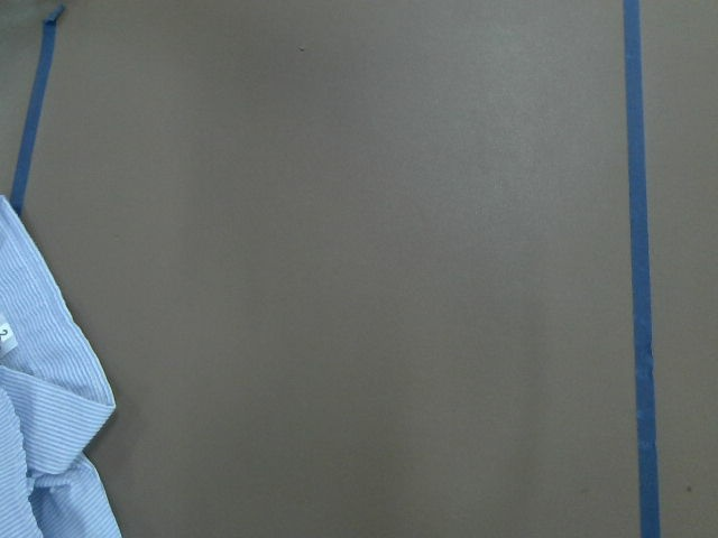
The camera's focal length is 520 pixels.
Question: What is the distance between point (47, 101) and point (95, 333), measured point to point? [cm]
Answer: About 17.0 cm.

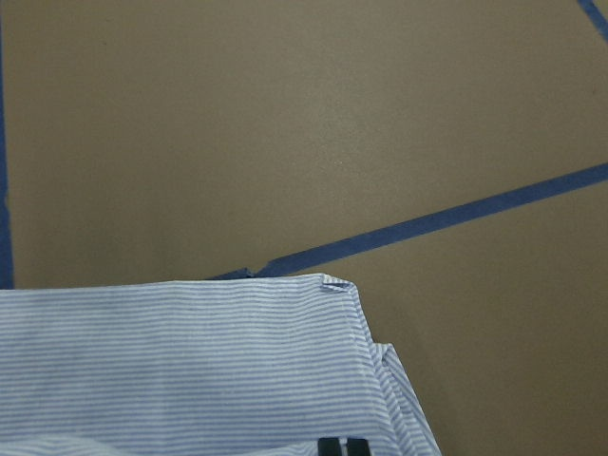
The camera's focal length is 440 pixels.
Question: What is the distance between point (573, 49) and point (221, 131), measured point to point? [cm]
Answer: About 23.1 cm.

